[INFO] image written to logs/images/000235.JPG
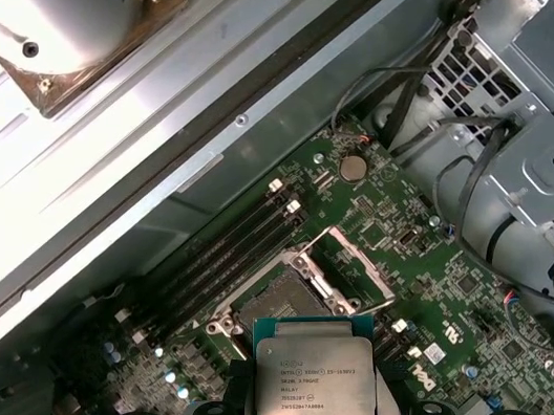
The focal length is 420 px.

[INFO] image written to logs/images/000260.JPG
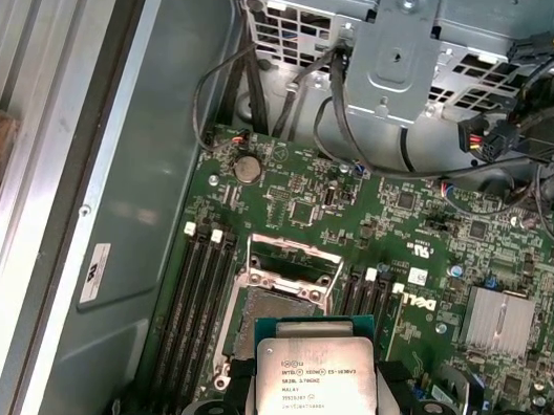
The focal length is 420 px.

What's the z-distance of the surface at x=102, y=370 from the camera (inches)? 10.3 in.
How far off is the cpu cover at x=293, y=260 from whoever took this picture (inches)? 12.4 in, roughly.
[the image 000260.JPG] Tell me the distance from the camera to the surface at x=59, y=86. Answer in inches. It's about 14.0 in away.
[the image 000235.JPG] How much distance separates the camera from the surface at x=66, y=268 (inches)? 6.8 in from the camera.
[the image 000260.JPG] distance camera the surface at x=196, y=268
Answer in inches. About 12.4 in from the camera.
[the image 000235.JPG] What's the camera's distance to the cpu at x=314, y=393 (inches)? Approximately 5.7 in.
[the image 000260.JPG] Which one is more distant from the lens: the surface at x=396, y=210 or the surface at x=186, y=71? The surface at x=396, y=210 is the farther one.
